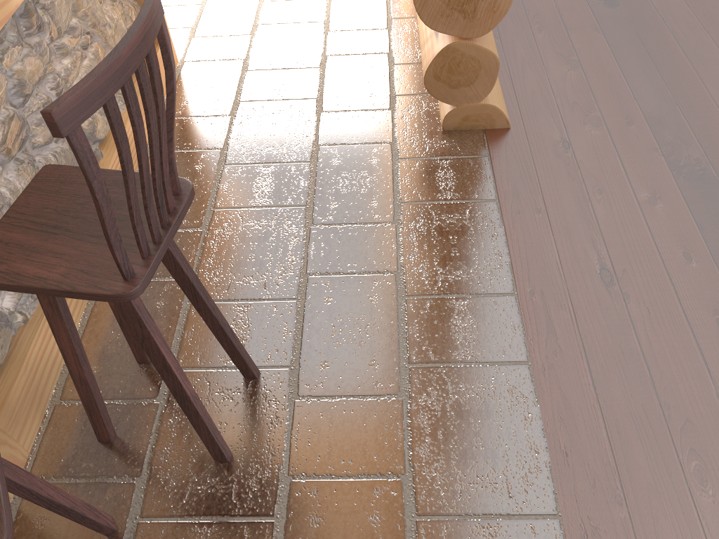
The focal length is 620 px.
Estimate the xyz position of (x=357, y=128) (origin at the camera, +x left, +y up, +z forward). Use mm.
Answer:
(12, 695, 3059)

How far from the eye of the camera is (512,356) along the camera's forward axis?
7.05 ft

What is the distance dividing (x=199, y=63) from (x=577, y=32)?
2157 mm

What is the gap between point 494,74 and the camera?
2.78 meters

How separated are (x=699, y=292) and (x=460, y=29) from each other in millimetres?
1412

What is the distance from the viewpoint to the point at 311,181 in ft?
9.23

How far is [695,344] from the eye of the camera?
7.03 ft

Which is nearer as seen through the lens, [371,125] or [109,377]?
[109,377]

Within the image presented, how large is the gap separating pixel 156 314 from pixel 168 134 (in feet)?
3.72

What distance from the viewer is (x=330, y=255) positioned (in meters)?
2.51

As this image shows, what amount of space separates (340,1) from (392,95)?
3.67 ft

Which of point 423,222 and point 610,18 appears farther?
point 610,18

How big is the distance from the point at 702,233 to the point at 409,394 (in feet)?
4.54

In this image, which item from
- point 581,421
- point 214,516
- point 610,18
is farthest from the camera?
point 610,18

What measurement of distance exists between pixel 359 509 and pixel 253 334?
2.46 ft

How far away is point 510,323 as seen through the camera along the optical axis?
2.24 meters

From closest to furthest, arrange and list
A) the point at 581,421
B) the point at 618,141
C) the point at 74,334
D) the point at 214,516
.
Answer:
the point at 74,334
the point at 214,516
the point at 581,421
the point at 618,141

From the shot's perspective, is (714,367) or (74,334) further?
(714,367)

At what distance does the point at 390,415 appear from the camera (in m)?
2.03

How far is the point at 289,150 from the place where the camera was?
297 centimetres

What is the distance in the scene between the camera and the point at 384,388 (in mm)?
2091

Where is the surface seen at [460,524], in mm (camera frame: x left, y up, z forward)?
(-291, -732, 1786)

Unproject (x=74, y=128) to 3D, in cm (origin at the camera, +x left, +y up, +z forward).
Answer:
(45, 22, 98)
